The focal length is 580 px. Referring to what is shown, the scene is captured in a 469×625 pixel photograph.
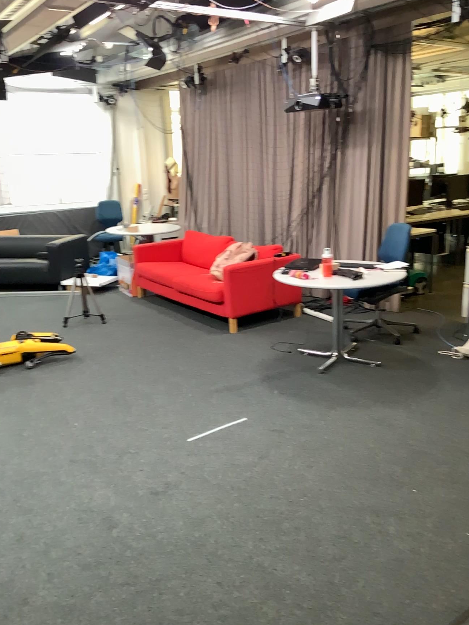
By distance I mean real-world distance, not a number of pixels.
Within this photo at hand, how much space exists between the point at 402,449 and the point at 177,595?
154 centimetres

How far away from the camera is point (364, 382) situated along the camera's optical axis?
13.6ft

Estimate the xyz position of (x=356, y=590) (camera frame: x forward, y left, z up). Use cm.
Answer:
(219, -46, -104)

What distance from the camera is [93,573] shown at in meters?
2.33

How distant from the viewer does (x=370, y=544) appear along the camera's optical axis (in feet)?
7.98

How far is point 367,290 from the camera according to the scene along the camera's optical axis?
416 centimetres

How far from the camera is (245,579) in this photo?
7.43 feet

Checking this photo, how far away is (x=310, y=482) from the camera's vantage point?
2.92 m

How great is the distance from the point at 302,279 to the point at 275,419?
1.15 meters

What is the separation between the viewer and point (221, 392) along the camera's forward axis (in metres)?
4.07

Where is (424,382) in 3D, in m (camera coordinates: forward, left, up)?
(4.10, -1.35, -0.50)

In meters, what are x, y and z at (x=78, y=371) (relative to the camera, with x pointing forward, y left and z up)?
(4.56, 1.24, -0.46)

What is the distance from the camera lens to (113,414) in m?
3.76

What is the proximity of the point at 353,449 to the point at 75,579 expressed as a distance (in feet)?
5.27

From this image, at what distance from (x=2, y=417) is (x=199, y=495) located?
5.44 feet

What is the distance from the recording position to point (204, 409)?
3810 mm

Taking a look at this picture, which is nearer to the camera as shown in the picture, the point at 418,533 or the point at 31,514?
the point at 418,533

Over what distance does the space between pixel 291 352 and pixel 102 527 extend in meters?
2.54

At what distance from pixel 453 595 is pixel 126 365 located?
3.07 meters
